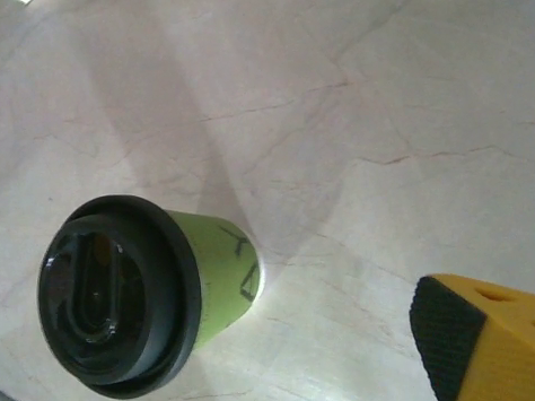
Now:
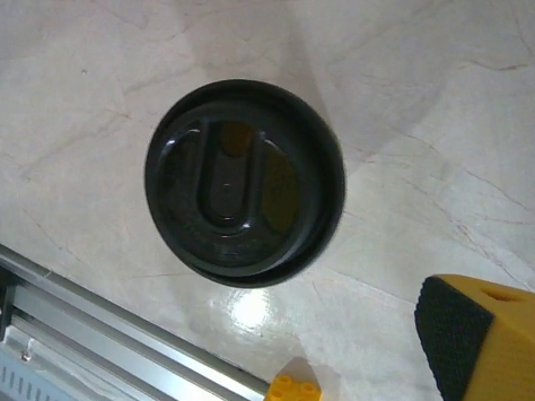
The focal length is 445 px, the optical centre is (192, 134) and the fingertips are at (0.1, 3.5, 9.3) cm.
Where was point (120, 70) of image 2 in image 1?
[77, 196]
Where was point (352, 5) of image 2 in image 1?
[256, 118]
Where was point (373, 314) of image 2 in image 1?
out of view
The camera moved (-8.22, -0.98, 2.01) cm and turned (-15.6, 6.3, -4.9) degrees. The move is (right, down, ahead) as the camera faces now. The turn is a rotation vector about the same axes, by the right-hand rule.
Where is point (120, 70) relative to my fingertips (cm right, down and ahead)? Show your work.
Match in image 1: (77, 196)
Lens distortion: small
Corrected for the turn = (77, 196) rotated by (15.6, -6.3, 4.9) degrees = (23, 61)
Parallax in x = 23 - 120 = -97 px
Pixels from centre = 23 - 192 = -169 px
Depth = (focal length * move right - pixels from centre * move ahead) / parallax = (445 * (-8.22) - (-169) * 2.01) / (-97) = (-3657.9 - (-339.69)) / (-97) = -3318.21 / (-97) = 34.2 cm
Right of the camera = (x - centre x) * depth / focal length = (120 - 192) * 34.2 / 445 = -5.5 cm
Down from the camera = (y - centre y) * depth / focal length = (70 - 134) * 34.2 / 445 = -4.9 cm
From the fingertips = (right, down, depth) - fingertips = (-5.5, -4.9, 34.2) - (0.1, 3.5, 9.3) = (-5.6, -8.4, 24.9) cm
Between the fingers? no
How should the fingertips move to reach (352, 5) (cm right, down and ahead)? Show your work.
Match in image 1: (256, 118)
Lens distortion: small
Corrected for the turn = (256, 118) rotated by (15.6, -6.3, 4.9) degrees = (215, -3)
Parallax in x = 215 - 352 = -137 px
Pixels from centre = 215 - 192 = 23 px
Depth = (focal length * move right - pixels from centre * move ahead) / parallax = (445 * (-8.22) - 23 * 2.01) / (-137) = (-3657.9 - 46.23) / (-137) = -3704.13 / (-137) = 27.0 cm
Right of the camera: about 9.8 cm
Down from the camera: about -8.0 cm
From the fingertips = (right, down, depth) - fingertips = (9.8, -8.0, 27.0) - (0.1, 3.5, 9.3) = (9.7, -11.5, 17.7) cm
Between the fingers? no
